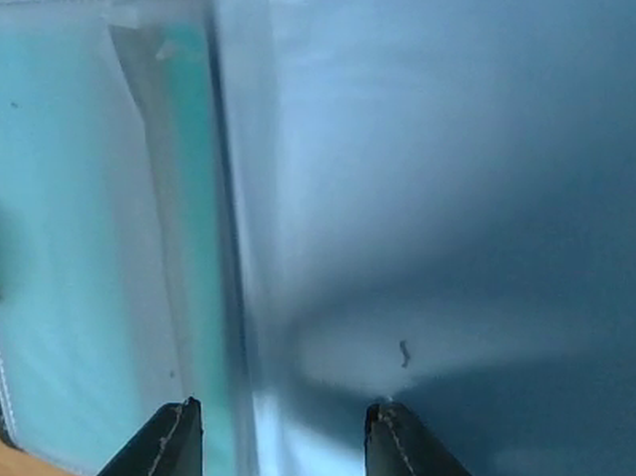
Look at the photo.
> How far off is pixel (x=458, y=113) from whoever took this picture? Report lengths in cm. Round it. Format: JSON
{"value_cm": 7}
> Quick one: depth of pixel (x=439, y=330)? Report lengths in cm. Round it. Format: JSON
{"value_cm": 8}
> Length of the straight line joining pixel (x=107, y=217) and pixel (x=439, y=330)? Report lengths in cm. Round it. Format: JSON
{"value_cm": 6}
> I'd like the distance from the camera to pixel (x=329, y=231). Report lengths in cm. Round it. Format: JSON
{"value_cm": 9}
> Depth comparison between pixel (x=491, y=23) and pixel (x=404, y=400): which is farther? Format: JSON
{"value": "pixel (x=404, y=400)"}
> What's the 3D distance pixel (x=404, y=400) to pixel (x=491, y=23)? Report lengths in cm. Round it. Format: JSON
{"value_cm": 5}
